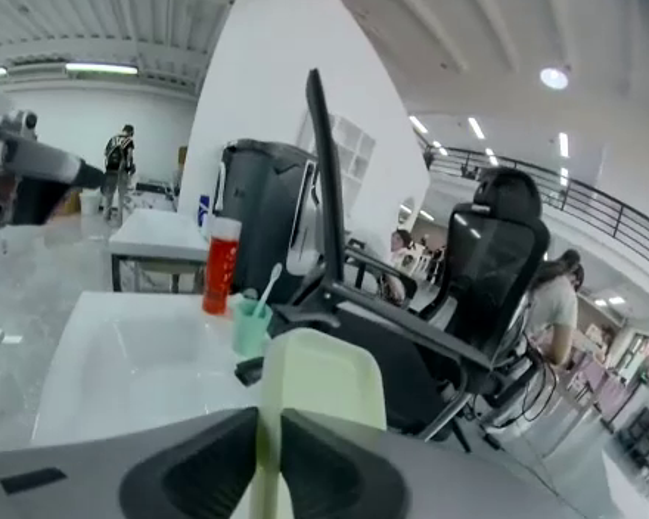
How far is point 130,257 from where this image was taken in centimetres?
61.4

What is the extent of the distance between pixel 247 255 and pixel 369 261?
2.769 ft

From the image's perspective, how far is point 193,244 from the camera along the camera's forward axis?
811 millimetres

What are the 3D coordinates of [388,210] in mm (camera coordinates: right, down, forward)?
(1087, -838, 3846)

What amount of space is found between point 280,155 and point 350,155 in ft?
6.14

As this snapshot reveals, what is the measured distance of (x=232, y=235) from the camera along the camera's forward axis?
0.42 metres

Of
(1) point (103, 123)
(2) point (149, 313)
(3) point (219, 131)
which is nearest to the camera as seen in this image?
(2) point (149, 313)

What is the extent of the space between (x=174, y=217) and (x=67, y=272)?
1.67 metres

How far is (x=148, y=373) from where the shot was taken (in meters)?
0.24

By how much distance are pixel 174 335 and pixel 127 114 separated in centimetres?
496.4

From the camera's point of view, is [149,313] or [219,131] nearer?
[149,313]

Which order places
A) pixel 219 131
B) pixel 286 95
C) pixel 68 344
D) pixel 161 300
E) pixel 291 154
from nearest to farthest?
pixel 68 344 → pixel 161 300 → pixel 291 154 → pixel 219 131 → pixel 286 95

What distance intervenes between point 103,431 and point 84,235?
3737 mm

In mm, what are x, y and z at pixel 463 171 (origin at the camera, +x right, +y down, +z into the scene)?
(3898, -2483, 5907)

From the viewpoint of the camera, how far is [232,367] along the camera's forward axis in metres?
0.33

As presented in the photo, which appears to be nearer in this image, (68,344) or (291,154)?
(68,344)

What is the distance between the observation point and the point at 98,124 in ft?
8.30

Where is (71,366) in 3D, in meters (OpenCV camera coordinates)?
(-0.364, 0.144, 0.168)

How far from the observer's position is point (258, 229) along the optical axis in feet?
4.38

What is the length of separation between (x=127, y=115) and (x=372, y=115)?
4153 millimetres

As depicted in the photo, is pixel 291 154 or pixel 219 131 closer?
pixel 291 154

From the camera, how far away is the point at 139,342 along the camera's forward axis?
283 mm

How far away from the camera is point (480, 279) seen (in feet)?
2.51
